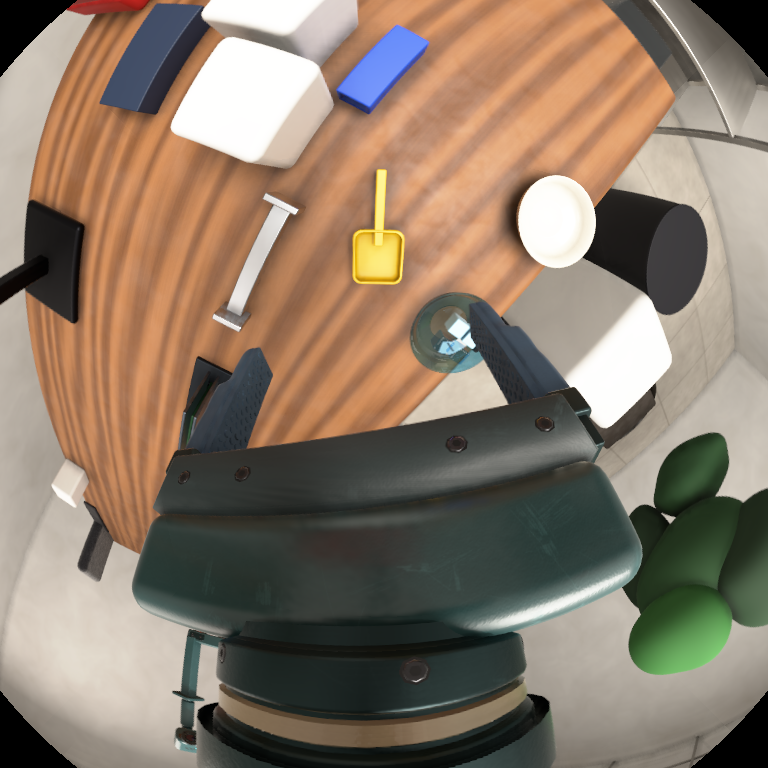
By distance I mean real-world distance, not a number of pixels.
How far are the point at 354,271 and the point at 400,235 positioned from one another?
64 mm

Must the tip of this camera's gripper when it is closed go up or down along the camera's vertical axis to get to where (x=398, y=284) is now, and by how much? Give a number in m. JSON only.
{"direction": "up", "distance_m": 0.094}

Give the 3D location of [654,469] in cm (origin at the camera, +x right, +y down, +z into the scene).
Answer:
(254.9, 80.6, 188.1)

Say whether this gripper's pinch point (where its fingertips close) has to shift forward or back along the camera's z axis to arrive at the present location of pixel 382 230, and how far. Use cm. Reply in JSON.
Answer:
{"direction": "forward", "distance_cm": 13.1}

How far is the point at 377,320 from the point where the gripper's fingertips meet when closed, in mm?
219

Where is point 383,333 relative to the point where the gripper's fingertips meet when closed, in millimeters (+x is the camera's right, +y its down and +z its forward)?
(10, -42, 223)

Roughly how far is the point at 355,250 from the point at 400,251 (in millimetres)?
49

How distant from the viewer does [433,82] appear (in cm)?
18.7

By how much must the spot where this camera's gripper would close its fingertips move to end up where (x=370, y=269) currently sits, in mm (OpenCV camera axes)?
(-5, -107, 168)

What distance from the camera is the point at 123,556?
159.4 cm

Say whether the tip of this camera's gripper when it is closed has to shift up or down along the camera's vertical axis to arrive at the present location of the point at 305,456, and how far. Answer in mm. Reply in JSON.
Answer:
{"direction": "down", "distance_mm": 39}

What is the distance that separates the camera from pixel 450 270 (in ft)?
1.07

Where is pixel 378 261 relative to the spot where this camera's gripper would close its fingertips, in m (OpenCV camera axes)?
(0.004, -0.115, 0.162)

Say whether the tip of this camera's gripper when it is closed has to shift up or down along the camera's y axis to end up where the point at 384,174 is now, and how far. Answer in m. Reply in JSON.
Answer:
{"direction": "up", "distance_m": 0.187}

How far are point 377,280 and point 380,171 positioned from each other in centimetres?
12.3

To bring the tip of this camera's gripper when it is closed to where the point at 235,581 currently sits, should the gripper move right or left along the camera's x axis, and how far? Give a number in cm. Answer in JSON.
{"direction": "left", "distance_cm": 1.7}

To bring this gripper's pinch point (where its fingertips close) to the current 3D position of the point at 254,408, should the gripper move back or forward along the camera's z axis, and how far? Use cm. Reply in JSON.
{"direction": "back", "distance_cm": 1.9}

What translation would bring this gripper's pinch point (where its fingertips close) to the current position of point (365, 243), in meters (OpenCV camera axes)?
(-0.010, -0.131, 0.148)

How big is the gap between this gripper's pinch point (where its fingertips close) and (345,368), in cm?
25.6

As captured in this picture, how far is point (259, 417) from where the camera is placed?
0.45 meters
